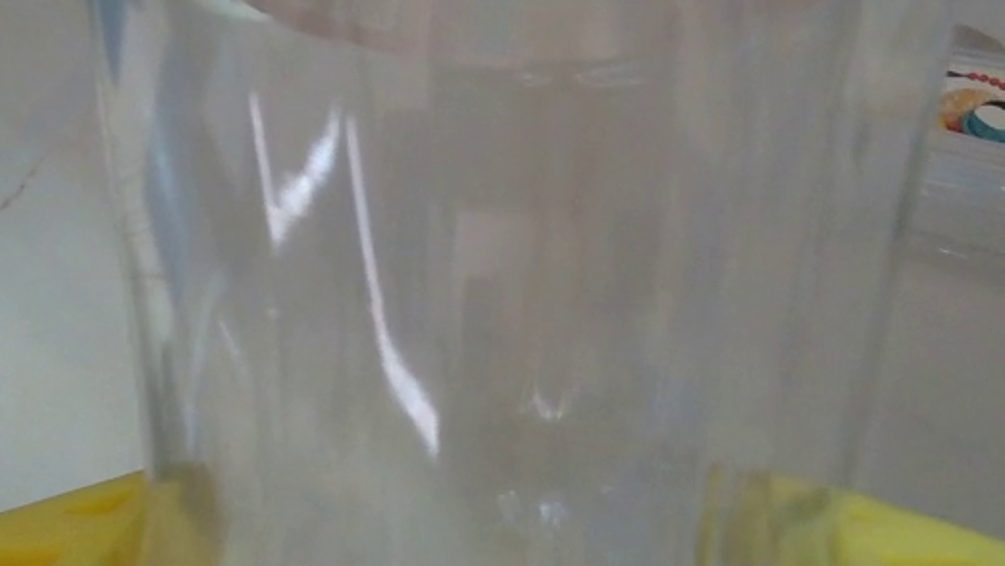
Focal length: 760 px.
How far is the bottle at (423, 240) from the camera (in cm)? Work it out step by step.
Physical size ~ 35.8 cm
Endpoints: (122, 240), (894, 240)
Apparent size = 894 - 122 = 772 px
Distance from the camera = focal length * physical size / apparent size = 760 * 35.8 / 772 = 35.2 cm
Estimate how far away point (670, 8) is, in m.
0.365
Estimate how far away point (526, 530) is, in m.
0.268
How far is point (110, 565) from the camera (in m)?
0.070
